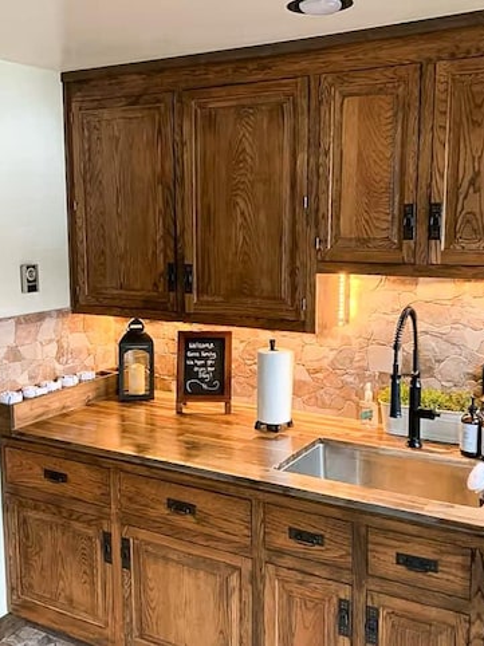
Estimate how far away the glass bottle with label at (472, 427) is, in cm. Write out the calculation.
Opposite edges: (472, 396), (468, 458)
Actual span ≈ 20.8 cm
Span in pixels = √((472 − 468)² + (458 − 396)²) = 62 px
Focal length ≈ 740 px
Depth = focal length × actual span / span in pixels = 740 × 20.8 / 62 = 248.3 cm
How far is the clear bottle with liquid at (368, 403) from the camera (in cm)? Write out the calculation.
Opposite edges: (365, 382), (370, 424)
Actual span ≈ 16.3 cm
Span in pixels = √((370 − 365)² + (424 − 382)²) = 42 px
Depth = focal length × actual span / span in pixels = 740 × 16.3 / 42 = 287.2 cm
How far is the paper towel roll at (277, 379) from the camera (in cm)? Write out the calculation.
Opposite edges: (274, 338), (272, 430)
Actual span ≈ 35.0 cm
Span in pixels = √((274 − 272)² + (430 − 338)²) = 92 px
Depth = focal length × actual span / span in pixels = 740 × 35.0 / 92 = 281.5 cm
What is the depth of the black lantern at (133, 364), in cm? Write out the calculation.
Opposite edges: (136, 317), (136, 400)
Actual span ≈ 36.4 cm
Span in pixels = 400 − 317 = 83 px
Depth = focal length × actual span / span in pixels = 740 × 36.4 / 83 = 324.5 cm
